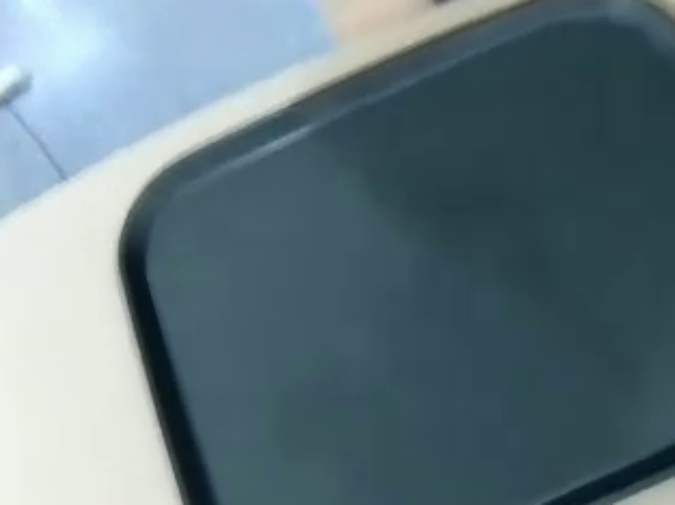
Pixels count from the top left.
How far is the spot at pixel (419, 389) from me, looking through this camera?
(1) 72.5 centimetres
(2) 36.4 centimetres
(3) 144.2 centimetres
2
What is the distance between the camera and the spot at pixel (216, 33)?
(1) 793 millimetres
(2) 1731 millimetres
2
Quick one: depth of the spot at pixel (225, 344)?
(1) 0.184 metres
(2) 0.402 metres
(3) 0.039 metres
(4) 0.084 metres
2
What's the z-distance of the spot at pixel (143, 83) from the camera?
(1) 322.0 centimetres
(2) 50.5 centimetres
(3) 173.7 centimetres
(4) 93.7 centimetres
3
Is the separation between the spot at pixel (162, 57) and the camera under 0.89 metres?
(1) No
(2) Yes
1
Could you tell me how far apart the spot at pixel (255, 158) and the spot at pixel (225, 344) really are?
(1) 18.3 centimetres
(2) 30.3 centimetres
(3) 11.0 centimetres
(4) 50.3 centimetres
3
